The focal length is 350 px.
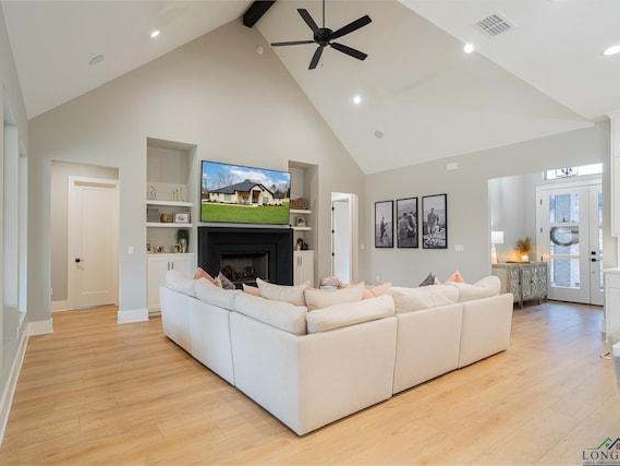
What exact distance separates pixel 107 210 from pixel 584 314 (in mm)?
8662

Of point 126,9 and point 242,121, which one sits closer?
point 126,9

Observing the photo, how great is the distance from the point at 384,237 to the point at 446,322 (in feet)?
16.9

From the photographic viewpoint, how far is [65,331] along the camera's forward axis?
187 inches

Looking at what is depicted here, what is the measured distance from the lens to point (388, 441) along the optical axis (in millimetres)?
2163

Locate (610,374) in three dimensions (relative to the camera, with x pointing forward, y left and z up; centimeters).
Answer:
(321, -271, -128)

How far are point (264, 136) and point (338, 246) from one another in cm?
410

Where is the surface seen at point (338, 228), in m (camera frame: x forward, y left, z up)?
(9.92, -0.79, 0.12)

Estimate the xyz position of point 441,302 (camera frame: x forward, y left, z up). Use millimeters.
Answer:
(3201, -1190, -631)

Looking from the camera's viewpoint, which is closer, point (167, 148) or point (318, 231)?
point (167, 148)

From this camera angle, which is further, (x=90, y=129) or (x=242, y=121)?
(x=242, y=121)

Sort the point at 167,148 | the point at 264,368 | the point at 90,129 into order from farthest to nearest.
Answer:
1. the point at 167,148
2. the point at 90,129
3. the point at 264,368

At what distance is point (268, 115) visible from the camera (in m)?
7.05

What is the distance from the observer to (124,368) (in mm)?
3390

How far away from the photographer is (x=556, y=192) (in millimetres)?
7323

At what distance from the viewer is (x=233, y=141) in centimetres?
654

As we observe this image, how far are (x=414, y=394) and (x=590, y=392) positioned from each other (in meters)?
1.41

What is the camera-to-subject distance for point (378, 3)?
5.07 metres

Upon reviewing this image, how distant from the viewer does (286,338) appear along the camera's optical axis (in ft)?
7.44

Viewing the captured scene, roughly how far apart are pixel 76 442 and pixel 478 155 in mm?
6811

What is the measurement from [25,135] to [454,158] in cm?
678

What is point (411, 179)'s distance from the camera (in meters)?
7.63

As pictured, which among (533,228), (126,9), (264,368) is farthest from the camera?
(533,228)
